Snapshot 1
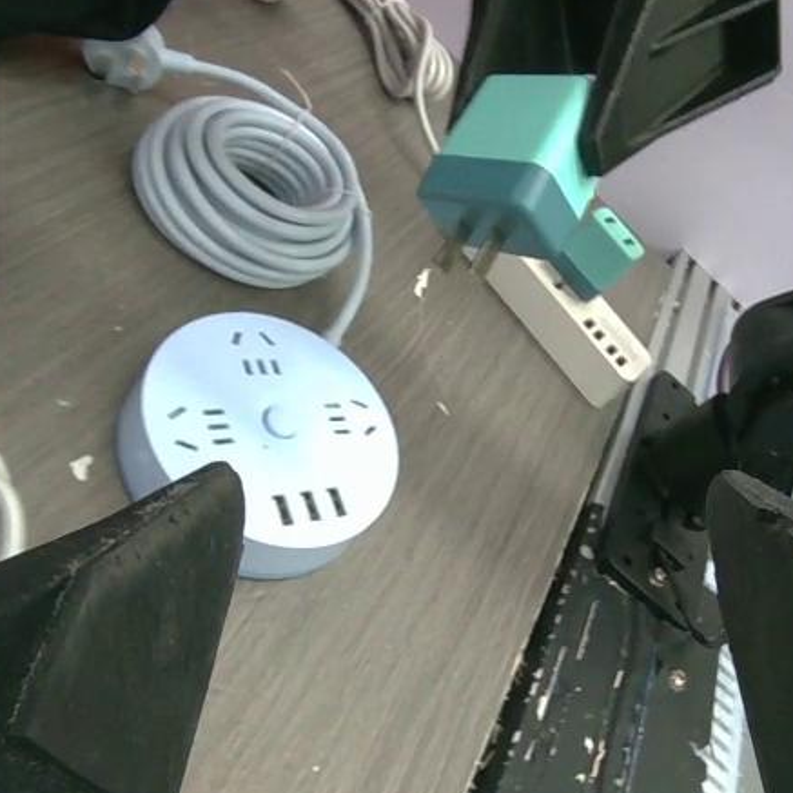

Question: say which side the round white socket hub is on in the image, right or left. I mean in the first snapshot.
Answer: Left

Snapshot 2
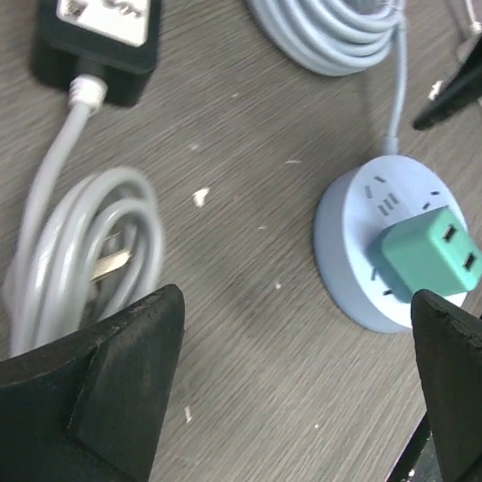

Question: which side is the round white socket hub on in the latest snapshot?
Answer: Right

